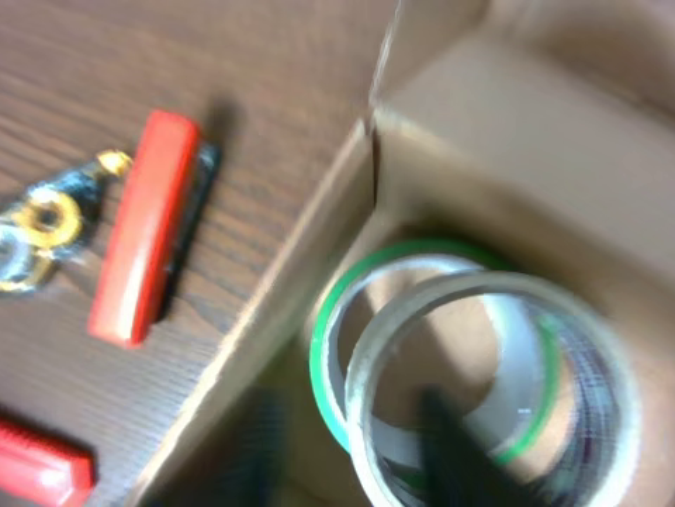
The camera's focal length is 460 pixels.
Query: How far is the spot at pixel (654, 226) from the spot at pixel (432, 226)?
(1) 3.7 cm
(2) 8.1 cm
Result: (2) 8.1 cm
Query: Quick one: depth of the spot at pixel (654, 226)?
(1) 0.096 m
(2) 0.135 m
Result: (2) 0.135 m
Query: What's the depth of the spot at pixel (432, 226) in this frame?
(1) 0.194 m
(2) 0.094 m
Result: (1) 0.194 m
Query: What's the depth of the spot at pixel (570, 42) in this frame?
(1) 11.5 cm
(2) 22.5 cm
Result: (2) 22.5 cm
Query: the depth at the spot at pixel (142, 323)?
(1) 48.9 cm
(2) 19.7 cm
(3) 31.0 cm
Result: (2) 19.7 cm
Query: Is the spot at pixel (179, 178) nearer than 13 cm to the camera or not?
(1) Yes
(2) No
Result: (2) No
